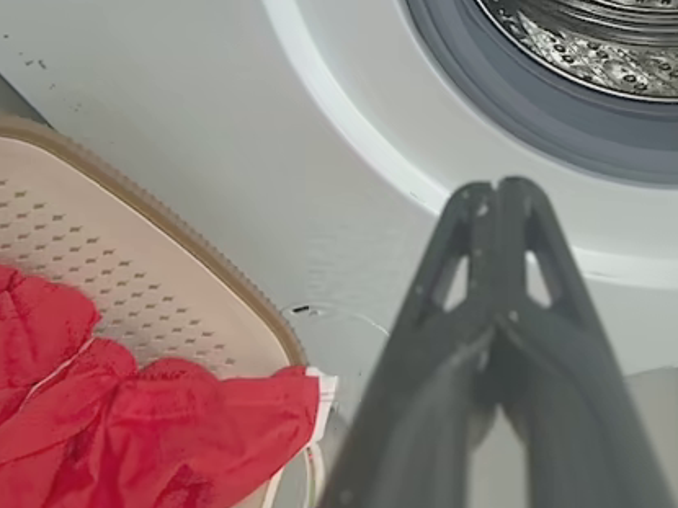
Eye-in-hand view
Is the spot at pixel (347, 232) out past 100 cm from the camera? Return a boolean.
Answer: False
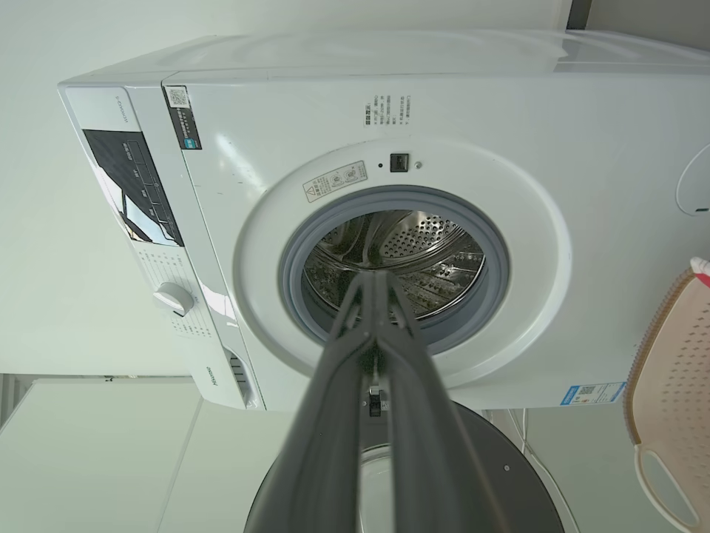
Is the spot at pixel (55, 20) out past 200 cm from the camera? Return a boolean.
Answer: False
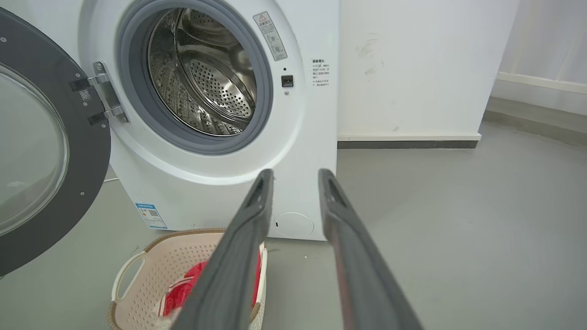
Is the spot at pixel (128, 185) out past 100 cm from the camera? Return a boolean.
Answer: False
